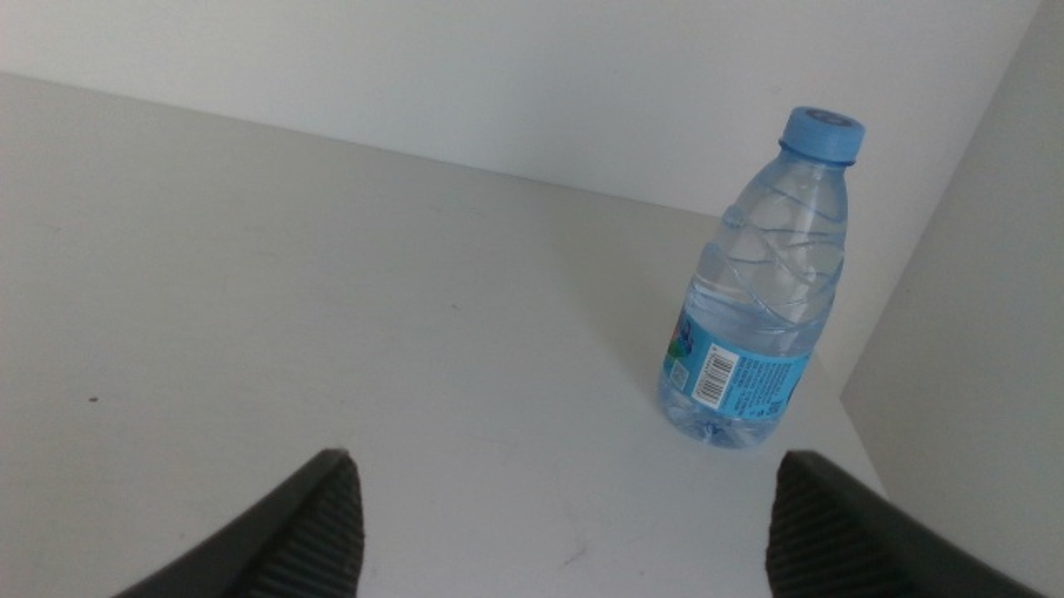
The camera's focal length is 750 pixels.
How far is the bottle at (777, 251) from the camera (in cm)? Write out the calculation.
Real span ≈ 17.3 cm
Edges: (703, 441), (832, 113)
Span in the image = √((832 − 703)² + (441 − 113)²) = 352 px
Depth = focal length × real span ÷ span in the image = 750 × 17.3 ÷ 352 = 36.9 cm
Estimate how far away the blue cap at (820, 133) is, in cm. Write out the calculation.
Real span ≈ 3.1 cm
Edges: (787, 123), (858, 146)
Span in the image = √((858 − 787)² + (146 − 123)²) = 75 px
Depth = focal length × real span ÷ span in the image = 750 × 3.1 ÷ 75 = 31.0 cm
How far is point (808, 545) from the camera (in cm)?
10.3
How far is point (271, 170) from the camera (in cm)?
56.1
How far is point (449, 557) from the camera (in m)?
0.304
